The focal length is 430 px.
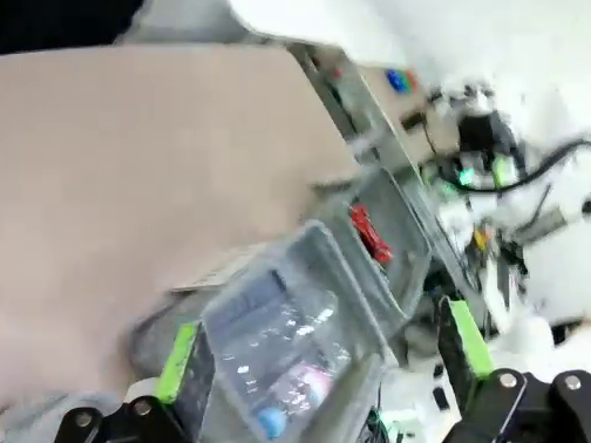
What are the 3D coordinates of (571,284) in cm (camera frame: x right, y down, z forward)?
(215.1, 50.5, 280.9)

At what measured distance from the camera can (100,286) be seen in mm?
376

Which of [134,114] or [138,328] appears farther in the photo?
[134,114]

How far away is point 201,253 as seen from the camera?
0.495 metres

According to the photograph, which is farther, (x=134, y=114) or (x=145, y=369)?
(x=134, y=114)

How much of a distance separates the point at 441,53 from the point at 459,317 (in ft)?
10.067

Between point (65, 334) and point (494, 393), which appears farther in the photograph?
point (65, 334)

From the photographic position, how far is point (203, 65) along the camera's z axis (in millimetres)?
659

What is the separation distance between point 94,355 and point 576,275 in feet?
11.143

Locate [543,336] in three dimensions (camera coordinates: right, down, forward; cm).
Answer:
(47.4, 22.5, 69.9)

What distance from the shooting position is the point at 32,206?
0.349 m

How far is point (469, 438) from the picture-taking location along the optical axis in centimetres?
7.9

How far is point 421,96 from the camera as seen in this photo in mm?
2309

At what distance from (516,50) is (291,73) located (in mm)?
2360

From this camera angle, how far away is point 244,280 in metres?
0.378

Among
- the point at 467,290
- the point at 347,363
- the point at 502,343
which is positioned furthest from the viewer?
the point at 467,290

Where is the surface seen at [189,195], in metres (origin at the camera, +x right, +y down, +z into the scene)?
(-0.133, -0.033, 0.521)

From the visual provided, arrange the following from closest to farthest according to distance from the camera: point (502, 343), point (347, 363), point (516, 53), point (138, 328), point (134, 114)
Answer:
point (138, 328)
point (134, 114)
point (347, 363)
point (502, 343)
point (516, 53)

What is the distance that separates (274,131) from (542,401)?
0.688 meters

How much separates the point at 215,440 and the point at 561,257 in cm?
322.4

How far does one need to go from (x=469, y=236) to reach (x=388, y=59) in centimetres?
104.3

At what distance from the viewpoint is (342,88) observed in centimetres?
299.1

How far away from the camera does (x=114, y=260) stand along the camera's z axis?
402 millimetres
